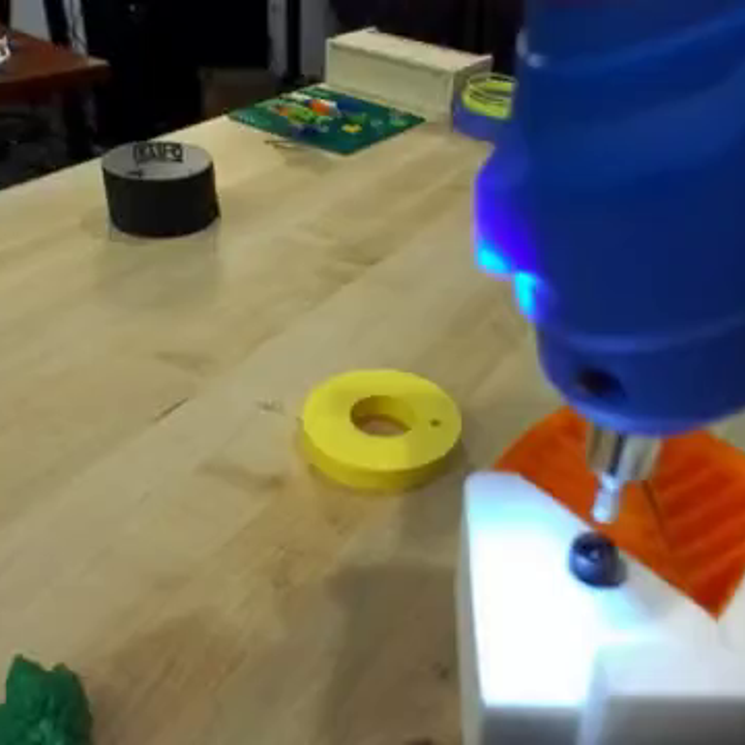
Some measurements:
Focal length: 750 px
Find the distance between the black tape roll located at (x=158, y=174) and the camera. approximately 58.7 cm
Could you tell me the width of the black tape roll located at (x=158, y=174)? approximately 8.1 cm
